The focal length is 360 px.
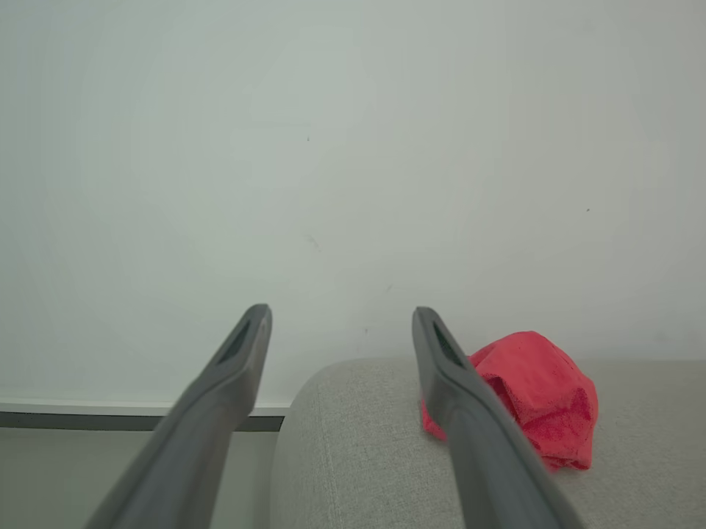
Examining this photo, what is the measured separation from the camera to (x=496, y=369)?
27.4 cm

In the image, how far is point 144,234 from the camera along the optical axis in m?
0.59

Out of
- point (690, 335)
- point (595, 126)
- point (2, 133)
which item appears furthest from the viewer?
point (690, 335)

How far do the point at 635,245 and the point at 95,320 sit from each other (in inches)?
42.70

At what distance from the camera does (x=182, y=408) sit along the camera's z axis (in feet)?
0.23

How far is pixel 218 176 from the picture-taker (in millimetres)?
582

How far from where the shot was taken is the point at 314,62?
560 mm

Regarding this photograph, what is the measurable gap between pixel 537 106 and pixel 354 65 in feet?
1.06

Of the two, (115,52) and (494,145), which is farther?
(494,145)

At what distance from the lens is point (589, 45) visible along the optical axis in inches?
24.64

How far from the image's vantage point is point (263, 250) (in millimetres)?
630

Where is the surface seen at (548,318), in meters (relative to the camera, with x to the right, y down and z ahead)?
(0.431, 0.119, 0.785)

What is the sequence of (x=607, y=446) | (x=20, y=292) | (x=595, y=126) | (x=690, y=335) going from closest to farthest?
(x=607, y=446), (x=20, y=292), (x=595, y=126), (x=690, y=335)

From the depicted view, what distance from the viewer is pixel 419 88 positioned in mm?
598

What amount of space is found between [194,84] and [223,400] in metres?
0.59

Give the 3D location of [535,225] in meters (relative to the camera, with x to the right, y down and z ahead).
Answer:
(0.354, -0.075, 0.708)

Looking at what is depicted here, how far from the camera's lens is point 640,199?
73.1 cm

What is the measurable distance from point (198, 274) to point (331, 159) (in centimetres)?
30.3

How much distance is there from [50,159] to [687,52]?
110.4cm

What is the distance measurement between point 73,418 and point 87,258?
1.129 feet

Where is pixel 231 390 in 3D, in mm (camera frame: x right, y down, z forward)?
(-28, 29, 78)

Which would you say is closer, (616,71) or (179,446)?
(179,446)

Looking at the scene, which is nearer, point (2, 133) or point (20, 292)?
point (2, 133)
